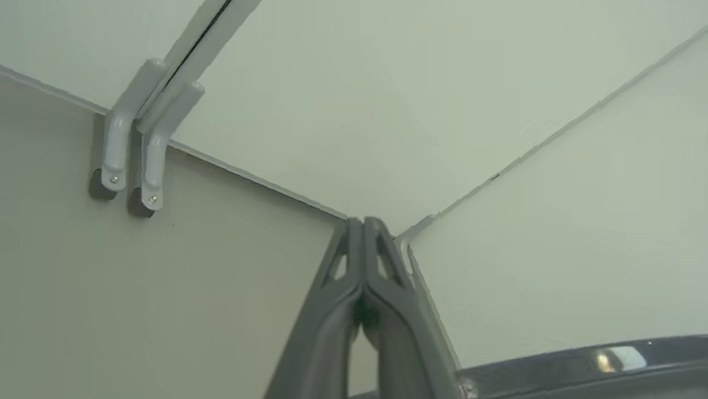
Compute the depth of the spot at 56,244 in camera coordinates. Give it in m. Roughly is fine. Roughly 0.65 metres.
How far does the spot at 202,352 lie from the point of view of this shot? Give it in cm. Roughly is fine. The spot at 202,352 sits about 73 centimetres away.
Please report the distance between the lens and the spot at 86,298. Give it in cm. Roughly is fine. The camera is 64 centimetres from the spot at 86,298.
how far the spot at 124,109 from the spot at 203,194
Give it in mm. Somewhere around 253 millimetres.
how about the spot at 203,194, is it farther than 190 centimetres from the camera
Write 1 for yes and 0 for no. 0
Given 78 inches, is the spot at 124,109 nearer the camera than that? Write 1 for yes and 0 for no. 1
